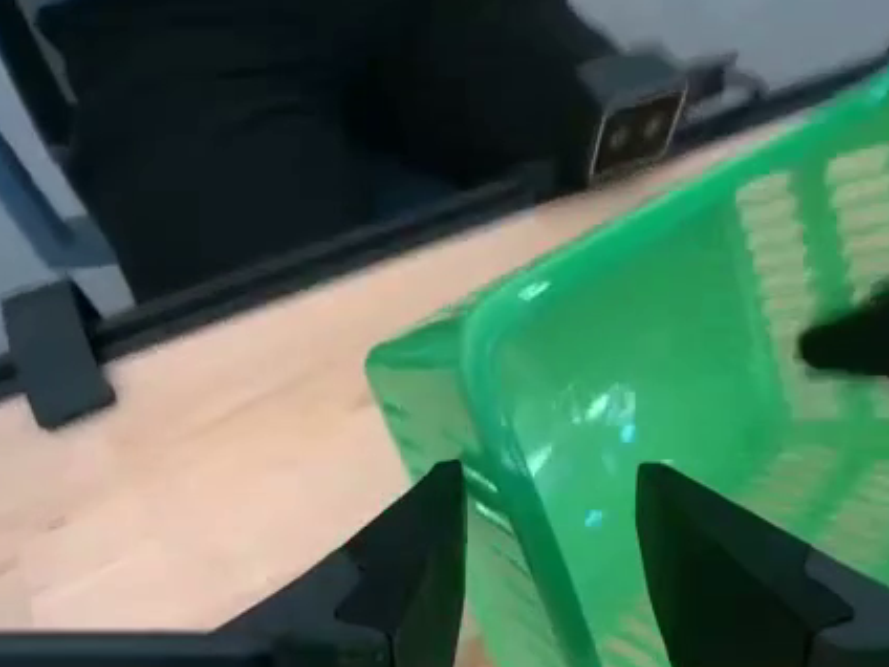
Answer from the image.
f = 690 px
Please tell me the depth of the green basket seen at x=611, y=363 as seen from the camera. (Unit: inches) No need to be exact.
7 inches.
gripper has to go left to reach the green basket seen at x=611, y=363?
No.
